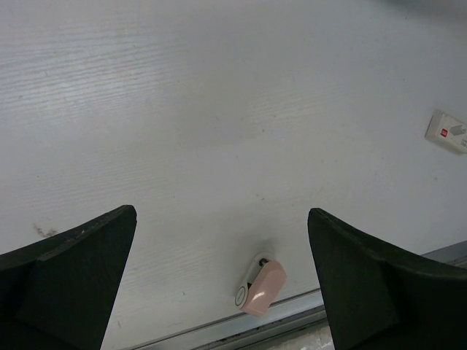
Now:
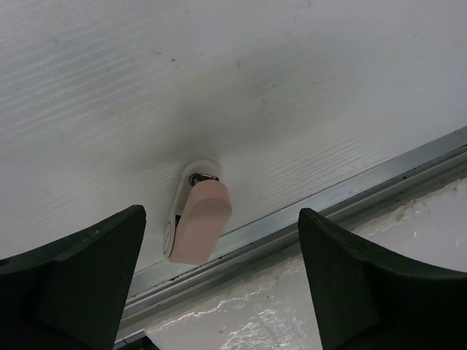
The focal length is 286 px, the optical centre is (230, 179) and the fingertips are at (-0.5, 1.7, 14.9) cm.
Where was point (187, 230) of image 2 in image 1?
[259, 288]
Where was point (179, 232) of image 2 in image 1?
[251, 291]
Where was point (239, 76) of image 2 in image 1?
[293, 210]
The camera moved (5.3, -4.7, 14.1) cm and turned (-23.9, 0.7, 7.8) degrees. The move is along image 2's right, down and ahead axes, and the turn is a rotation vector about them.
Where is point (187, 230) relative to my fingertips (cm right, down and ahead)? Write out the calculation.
In image 1: (259, 288)
Lens distortion: small
With the camera's turn undone = (259, 288) rotated by (23.9, -0.7, -7.8) degrees = (259, 160)
Disparity in x = 259 − 187 = 72 px
Pixels from centre = 259 − 230 = 29 px
Depth = (focal length × move right − pixels from centre × move ahead) ÷ disparity = (286 × 5.3 − 29 × 14.1) ÷ 72 = (1515.8 − 408.9) ÷ 72 = 1106.9 ÷ 72 = 15.4 cm
Right of the camera = (x − centre x) × depth ÷ focal length = (187 − 230) × 15.4 ÷ 286 = -2.3 cm
Down from the camera = (y − centre y) × depth ÷ focal length = (230 − 179) × 15.4 ÷ 286 = 2.7 cm
Offset = (right, down, depth) − fingertips = (-2.3, 2.7, 15.4) − (-0.5, 1.7, 14.9) = (-1.8, 1.0, 0.5) cm
Between the fingers? maybe
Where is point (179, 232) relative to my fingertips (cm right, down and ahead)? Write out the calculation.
In image 1: (251, 291)
Lens distortion: small
With the camera's turn undone = (251, 291) rotated by (23.9, -0.7, -7.8) degrees = (252, 163)
Disparity in x = 252 − 179 = 73 px
Pixels from centre = 252 − 230 = 22 px
Depth = (focal length × move right − pixels from centre × move ahead) ÷ disparity = (286 × 5.3 − 22 × 14.1) ÷ 73 = (1515.8 − 310.2) ÷ 73 = 1205.6 ÷ 73 = 16.5 cm
Right of the camera = (x − centre x) × depth ÷ focal length = (179 − 230) × 16.5 ÷ 286 = -2.9 cm
Down from the camera = (y − centre y) × depth ÷ focal length = (232 − 179) × 16.5 ÷ 286 = 3.1 cm
Offset = (right, down, depth) − fingertips = (-2.9, 3.1, 16.5) − (-0.5, 1.7, 14.9) = (-2.4, 1.4, 1.6) cm
Between the fingers? no
